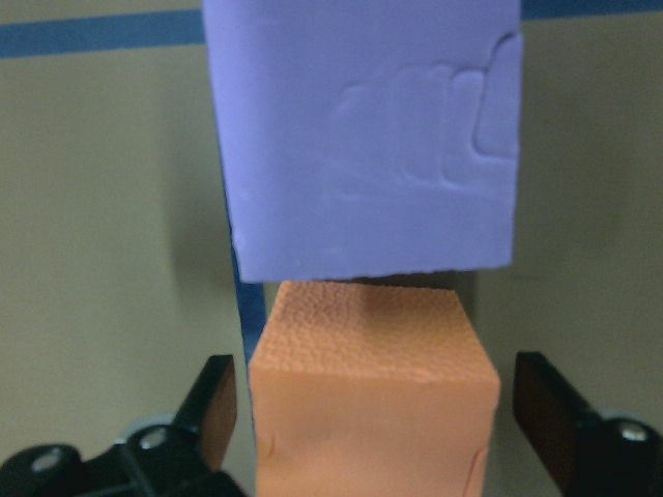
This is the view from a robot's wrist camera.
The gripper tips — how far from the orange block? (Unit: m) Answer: The gap from the gripper tips to the orange block is around 0.047m.
